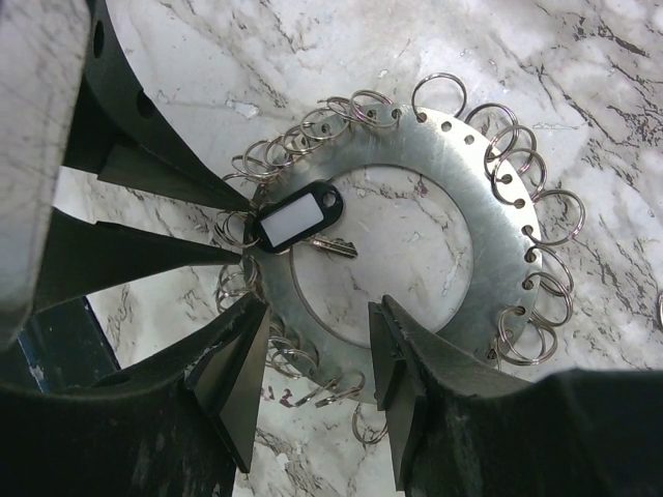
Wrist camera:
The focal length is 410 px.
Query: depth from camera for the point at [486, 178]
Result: I'd estimate 6.8in.
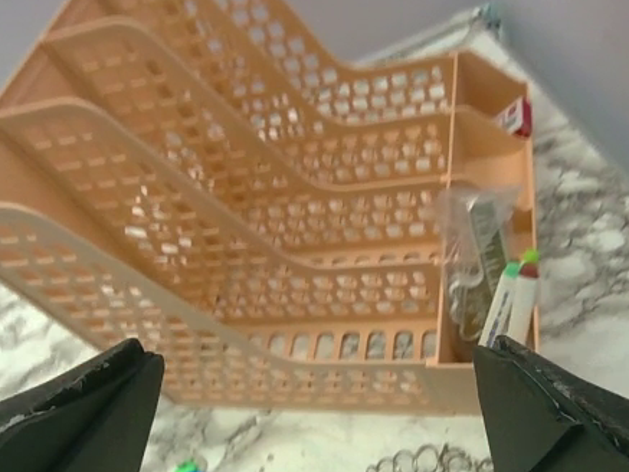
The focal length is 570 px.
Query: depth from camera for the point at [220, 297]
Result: I'd estimate 19.5in.
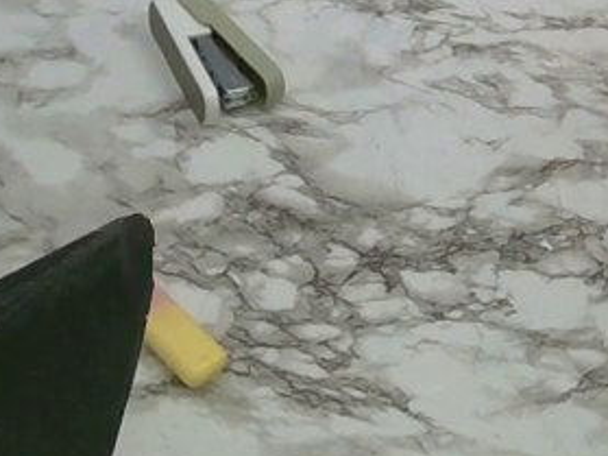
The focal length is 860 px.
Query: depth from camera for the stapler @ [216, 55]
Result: I'd estimate 21.8in.
